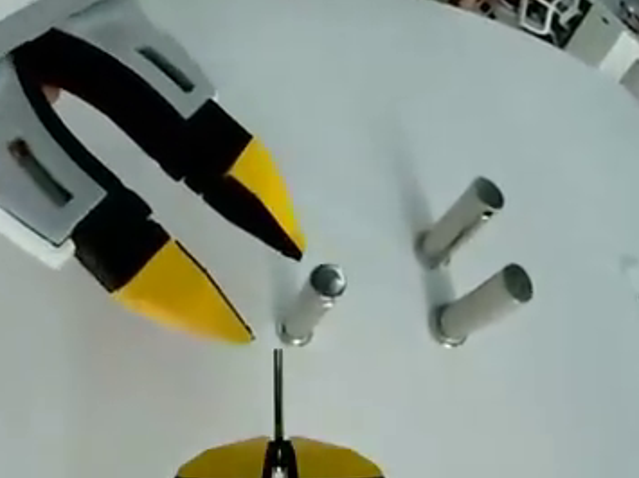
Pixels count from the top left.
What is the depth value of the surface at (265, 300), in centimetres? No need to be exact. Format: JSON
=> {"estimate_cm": 19}
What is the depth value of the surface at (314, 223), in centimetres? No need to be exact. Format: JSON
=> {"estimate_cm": 22}
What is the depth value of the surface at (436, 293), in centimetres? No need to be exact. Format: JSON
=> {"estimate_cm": 22}
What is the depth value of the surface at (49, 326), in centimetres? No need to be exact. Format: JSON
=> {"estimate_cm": 15}
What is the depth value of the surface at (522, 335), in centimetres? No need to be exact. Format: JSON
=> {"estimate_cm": 22}
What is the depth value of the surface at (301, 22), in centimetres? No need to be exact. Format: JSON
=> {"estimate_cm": 34}
